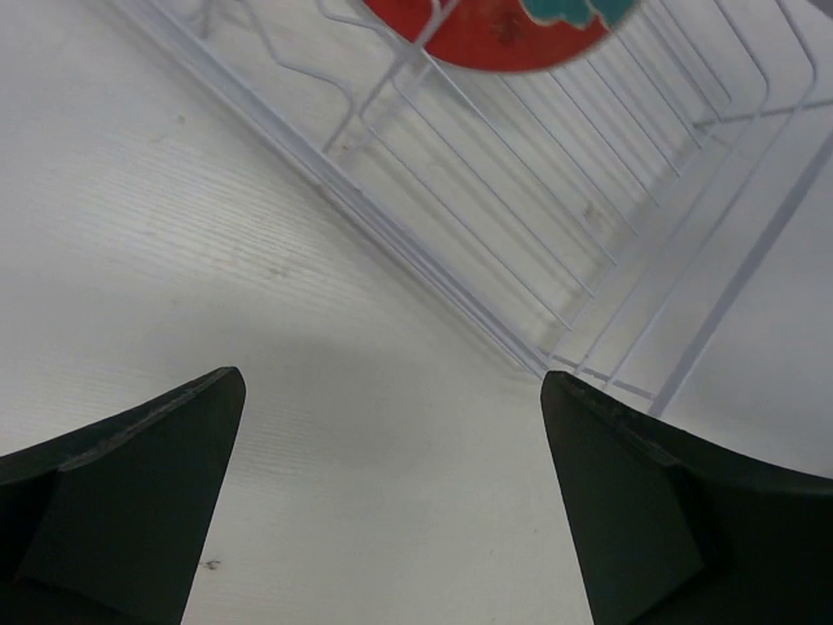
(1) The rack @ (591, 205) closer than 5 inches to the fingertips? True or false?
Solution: False
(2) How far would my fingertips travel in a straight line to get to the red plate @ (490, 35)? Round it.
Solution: About 21 centimetres
